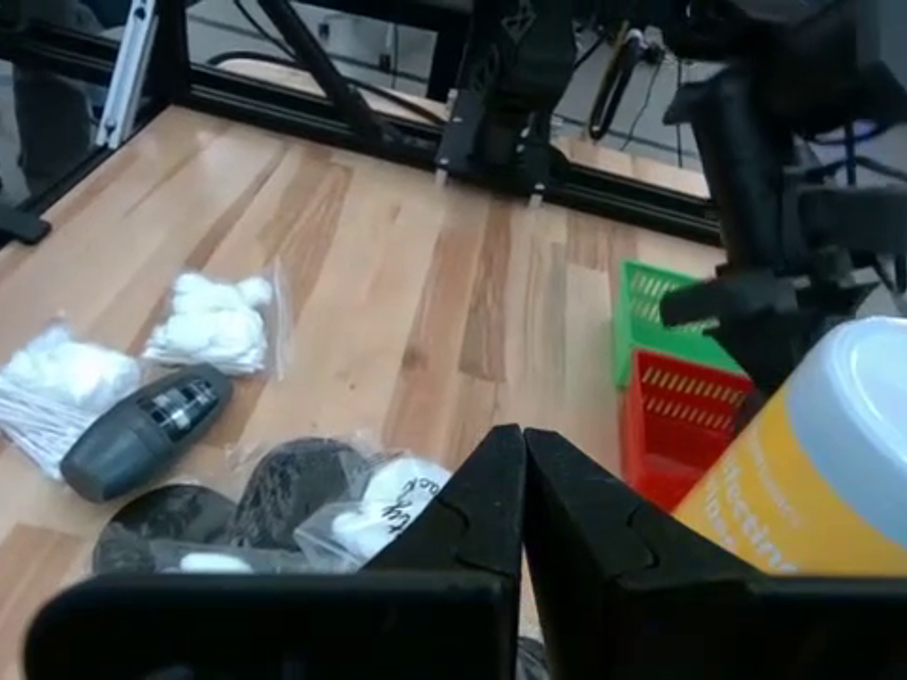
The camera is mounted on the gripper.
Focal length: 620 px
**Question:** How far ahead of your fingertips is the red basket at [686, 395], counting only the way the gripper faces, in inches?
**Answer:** 13.1 in from the fingertips.

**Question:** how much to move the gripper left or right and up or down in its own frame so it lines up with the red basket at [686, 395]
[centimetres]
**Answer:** Move 15.9 cm right and 14.8 cm down.

